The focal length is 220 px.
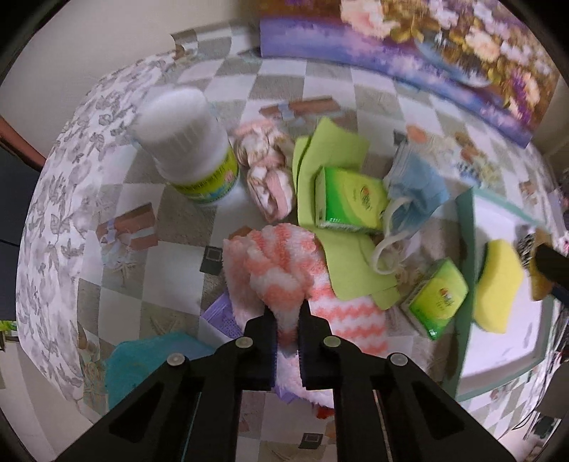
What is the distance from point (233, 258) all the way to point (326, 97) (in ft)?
0.74

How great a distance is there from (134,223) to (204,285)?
0.349ft

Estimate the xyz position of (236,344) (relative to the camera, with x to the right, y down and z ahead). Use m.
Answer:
(-0.018, 0.038, 0.075)

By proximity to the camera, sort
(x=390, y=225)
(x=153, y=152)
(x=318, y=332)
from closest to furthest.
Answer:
(x=318, y=332)
(x=153, y=152)
(x=390, y=225)

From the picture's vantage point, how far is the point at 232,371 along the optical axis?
60 mm

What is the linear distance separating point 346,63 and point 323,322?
346 millimetres

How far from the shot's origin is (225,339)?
0.553ft

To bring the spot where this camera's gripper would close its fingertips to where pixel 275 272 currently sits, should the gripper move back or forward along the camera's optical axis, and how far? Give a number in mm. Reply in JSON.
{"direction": "back", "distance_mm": 26}

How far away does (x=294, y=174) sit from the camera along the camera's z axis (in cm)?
15.9

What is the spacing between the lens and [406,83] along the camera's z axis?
23.1cm

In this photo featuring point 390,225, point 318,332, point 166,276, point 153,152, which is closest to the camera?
point 318,332

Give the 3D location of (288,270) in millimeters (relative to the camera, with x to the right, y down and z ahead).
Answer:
(3, 15, 118)

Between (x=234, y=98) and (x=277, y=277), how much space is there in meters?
0.24

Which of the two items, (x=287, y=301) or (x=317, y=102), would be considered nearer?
(x=287, y=301)

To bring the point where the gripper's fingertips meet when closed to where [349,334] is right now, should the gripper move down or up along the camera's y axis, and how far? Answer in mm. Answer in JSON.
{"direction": "down", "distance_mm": 30}

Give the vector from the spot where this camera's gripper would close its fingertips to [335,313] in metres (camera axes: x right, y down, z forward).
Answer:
(0.035, 0.012, 0.006)

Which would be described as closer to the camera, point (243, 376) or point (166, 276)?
point (243, 376)

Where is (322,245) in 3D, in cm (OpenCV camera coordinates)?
(2.7, 0.1, 15.1)

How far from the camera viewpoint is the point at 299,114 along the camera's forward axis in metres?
0.21

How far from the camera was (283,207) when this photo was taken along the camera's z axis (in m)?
0.17

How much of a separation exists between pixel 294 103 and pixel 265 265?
0.682ft

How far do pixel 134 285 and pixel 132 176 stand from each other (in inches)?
4.98

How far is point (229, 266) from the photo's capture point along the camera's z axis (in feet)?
0.41

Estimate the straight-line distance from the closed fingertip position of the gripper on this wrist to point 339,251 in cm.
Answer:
5.5

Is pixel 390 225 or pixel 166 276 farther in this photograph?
pixel 166 276

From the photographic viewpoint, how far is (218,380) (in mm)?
56

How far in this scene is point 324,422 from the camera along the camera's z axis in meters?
0.15
